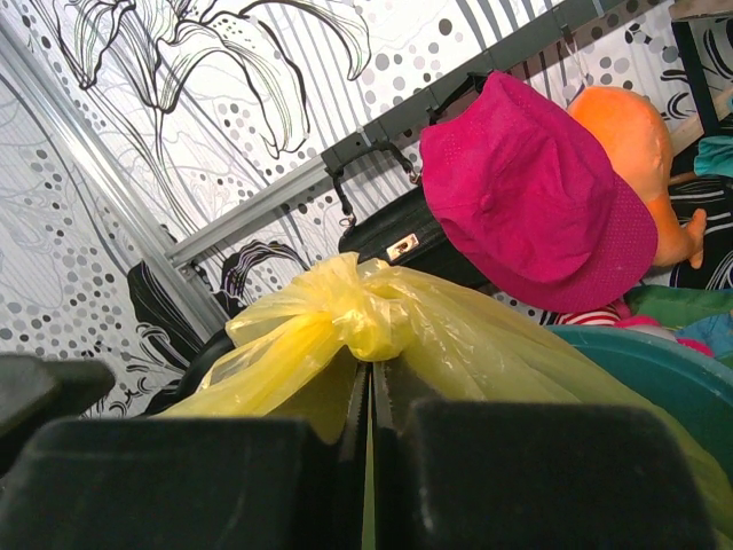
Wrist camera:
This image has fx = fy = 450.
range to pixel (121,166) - 72cm
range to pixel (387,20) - 50cm
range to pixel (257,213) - 65cm
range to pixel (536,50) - 44cm
